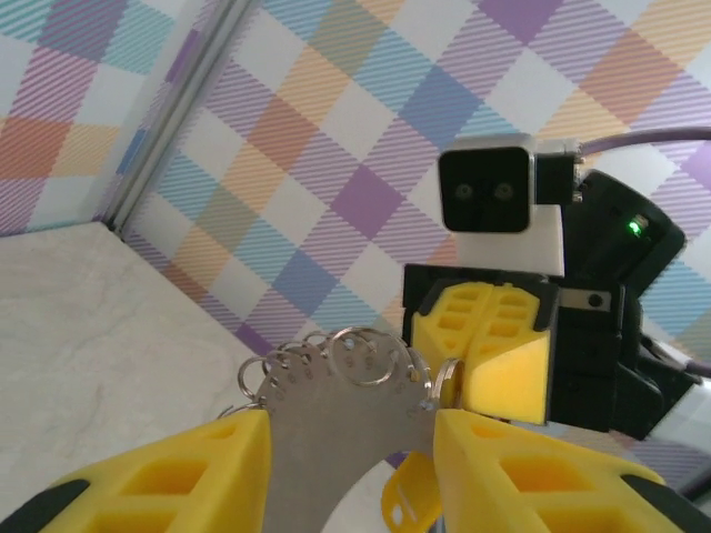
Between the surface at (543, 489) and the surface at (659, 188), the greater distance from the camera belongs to the surface at (659, 188).
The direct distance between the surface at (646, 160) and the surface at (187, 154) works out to 704 millimetres.
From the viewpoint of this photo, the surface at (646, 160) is 595 millimetres away.
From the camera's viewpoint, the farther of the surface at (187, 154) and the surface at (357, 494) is the surface at (187, 154).
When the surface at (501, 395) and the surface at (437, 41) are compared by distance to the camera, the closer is the surface at (501, 395).
